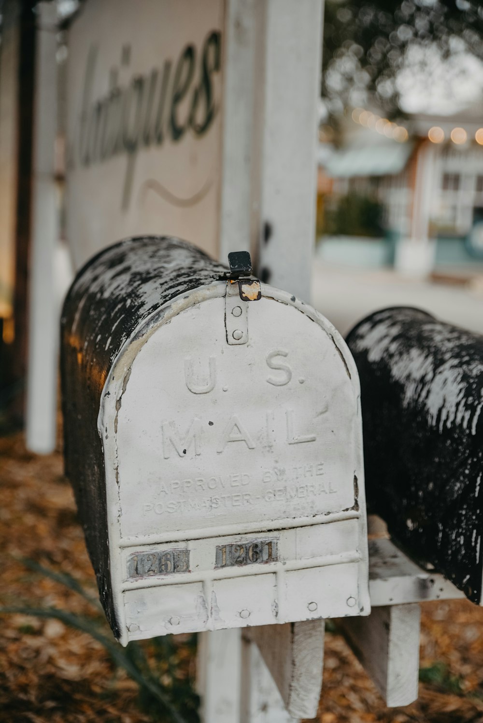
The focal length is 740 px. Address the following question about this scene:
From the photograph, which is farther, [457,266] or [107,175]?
[457,266]

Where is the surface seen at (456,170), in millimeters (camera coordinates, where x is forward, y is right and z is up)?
(19047, 5545, 4935)

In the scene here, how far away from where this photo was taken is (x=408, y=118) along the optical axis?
22.6ft

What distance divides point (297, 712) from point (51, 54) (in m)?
3.76

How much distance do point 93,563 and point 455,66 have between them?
5.72m

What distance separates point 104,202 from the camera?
3145 millimetres

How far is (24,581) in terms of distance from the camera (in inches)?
112

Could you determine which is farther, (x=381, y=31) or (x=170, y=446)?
(x=381, y=31)

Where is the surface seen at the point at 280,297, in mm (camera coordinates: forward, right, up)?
(1050, 56, 91)

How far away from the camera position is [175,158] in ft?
7.63

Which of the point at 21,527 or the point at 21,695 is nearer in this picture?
the point at 21,695

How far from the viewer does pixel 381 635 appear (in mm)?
1344

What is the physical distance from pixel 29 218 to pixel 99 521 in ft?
12.1

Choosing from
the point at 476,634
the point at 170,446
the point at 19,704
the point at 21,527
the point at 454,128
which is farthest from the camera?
the point at 454,128

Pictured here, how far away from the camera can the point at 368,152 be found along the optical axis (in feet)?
66.6

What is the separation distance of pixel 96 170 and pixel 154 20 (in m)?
0.96

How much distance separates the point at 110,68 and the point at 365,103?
14.0 feet

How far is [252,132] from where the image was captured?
5.57ft

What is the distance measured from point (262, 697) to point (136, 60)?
2194mm

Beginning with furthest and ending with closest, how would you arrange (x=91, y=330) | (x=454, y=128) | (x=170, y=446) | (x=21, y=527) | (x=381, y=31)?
(x=454, y=128) > (x=381, y=31) > (x=21, y=527) > (x=91, y=330) > (x=170, y=446)

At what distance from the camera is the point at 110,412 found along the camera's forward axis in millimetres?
1006

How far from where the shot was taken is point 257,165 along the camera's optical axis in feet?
5.29

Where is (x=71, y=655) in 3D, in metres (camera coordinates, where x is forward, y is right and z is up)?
(2.44, -0.56, -0.97)
